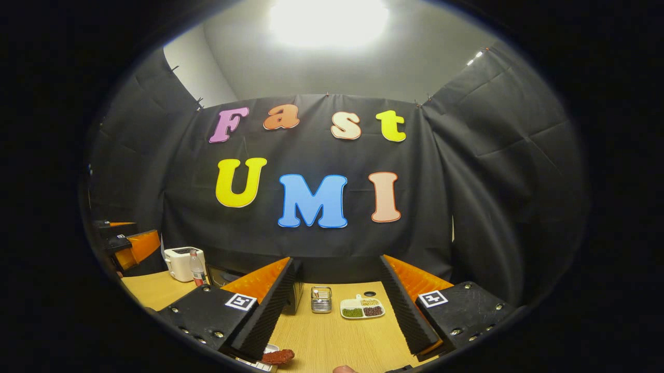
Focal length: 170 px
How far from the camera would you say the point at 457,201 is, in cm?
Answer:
It's 68.9 cm away.
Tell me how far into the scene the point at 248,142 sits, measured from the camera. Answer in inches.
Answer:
Estimated at 34.7 in.
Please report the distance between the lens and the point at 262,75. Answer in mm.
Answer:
1449 mm, roughly.
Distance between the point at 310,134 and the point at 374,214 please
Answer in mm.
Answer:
The distance is about 619 mm.
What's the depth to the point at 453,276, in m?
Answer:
About 0.614 m from the camera.
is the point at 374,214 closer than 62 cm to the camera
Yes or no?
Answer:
no
